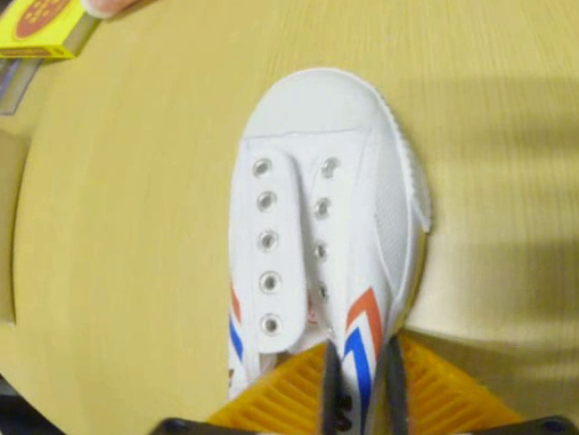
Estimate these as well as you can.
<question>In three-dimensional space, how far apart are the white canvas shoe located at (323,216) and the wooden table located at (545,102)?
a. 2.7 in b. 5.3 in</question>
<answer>b</answer>
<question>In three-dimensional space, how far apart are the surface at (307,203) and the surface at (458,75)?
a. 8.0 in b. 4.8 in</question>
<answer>b</answer>
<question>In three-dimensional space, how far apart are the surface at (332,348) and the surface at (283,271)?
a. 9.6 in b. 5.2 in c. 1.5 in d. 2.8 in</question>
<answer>c</answer>
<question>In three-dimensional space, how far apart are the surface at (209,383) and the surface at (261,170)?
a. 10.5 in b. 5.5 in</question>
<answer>b</answer>
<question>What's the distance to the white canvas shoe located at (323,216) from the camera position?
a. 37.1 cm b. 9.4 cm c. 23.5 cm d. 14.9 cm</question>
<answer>d</answer>
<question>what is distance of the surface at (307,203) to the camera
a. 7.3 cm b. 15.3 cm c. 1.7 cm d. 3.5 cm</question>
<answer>b</answer>
